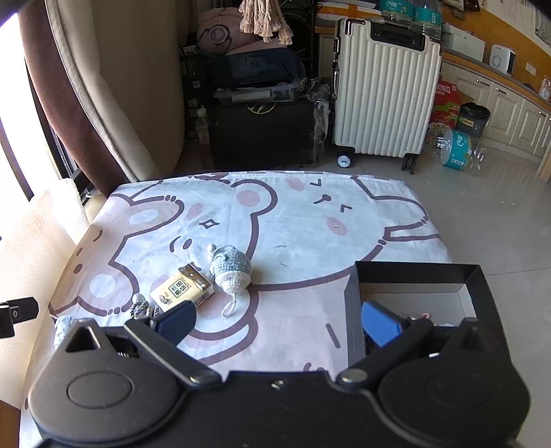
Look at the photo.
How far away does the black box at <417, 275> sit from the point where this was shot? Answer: The depth is 30.8cm.
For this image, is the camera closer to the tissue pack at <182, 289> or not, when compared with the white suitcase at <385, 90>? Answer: yep
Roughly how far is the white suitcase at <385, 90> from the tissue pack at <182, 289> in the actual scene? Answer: My estimate is 81.3cm.
